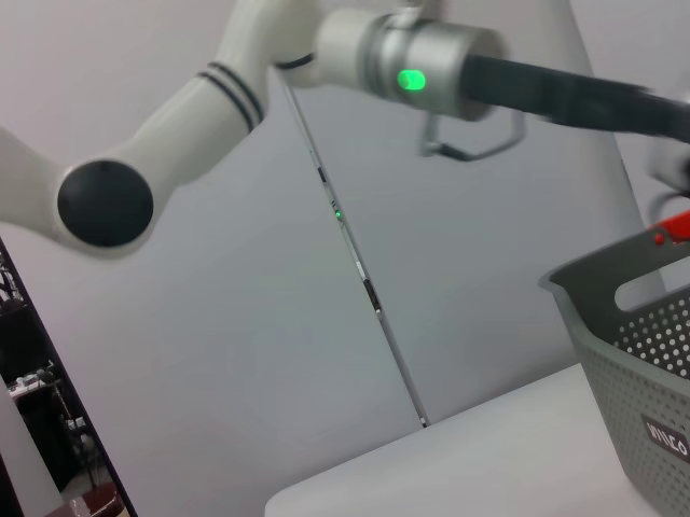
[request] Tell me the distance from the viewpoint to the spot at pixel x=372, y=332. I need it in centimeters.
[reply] 84.0
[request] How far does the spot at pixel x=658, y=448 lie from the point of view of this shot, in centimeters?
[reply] 45.5
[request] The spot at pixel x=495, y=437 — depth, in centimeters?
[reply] 73.6
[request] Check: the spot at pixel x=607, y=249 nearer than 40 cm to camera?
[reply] No.
